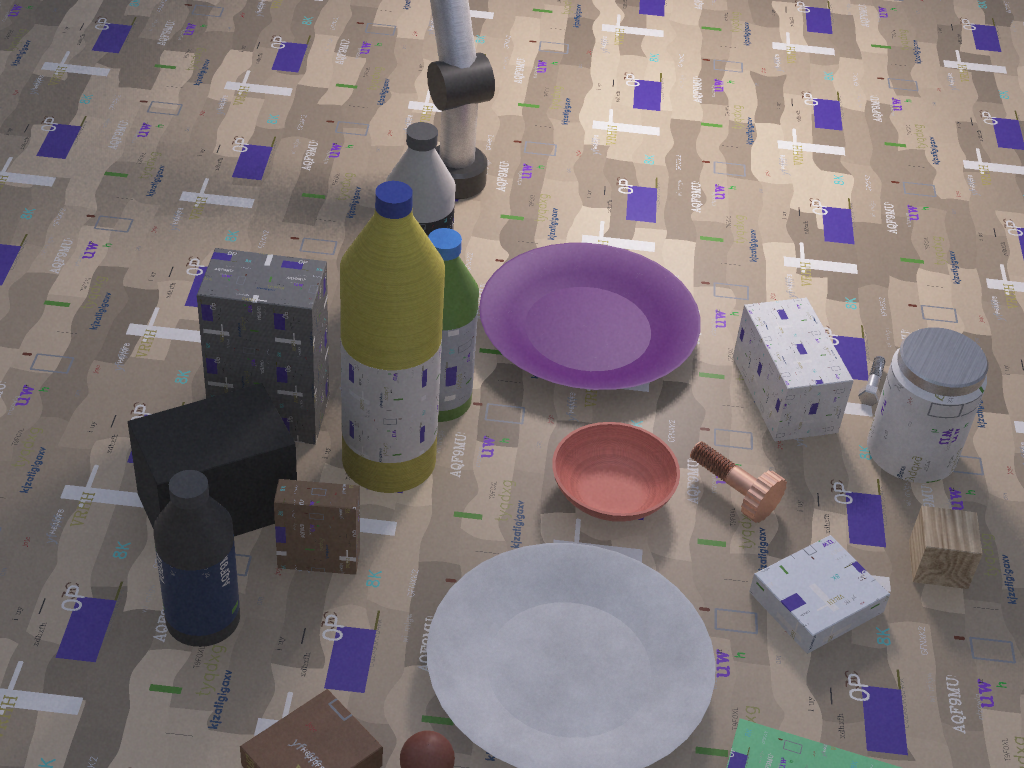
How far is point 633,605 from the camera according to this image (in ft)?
4.52

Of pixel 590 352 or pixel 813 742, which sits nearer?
pixel 813 742

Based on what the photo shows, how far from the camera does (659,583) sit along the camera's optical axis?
1.38m

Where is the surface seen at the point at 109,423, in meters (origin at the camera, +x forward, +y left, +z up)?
(1.507, 0.380, -0.037)

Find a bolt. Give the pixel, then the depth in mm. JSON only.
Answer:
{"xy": [873, 381], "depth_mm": 1597}

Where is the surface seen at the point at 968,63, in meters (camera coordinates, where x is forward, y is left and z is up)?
(2.073, -0.593, 0.416)

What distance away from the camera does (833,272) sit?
1.74 m

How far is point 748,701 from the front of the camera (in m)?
1.33

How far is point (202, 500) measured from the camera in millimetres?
1236

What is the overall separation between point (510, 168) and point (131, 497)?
63.2 centimetres

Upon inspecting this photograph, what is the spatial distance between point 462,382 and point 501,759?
401mm

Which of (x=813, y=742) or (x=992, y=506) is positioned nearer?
(x=813, y=742)

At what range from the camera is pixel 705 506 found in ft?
4.86

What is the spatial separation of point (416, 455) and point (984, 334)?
2.108ft

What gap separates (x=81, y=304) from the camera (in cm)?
162.5

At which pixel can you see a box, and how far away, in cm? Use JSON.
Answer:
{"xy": [314, 739], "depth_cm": 124.0}

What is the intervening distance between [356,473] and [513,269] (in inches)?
12.89

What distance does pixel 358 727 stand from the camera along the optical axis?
4.101 feet

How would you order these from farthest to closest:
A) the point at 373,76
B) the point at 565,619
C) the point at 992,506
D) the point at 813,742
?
1. the point at 373,76
2. the point at 992,506
3. the point at 565,619
4. the point at 813,742
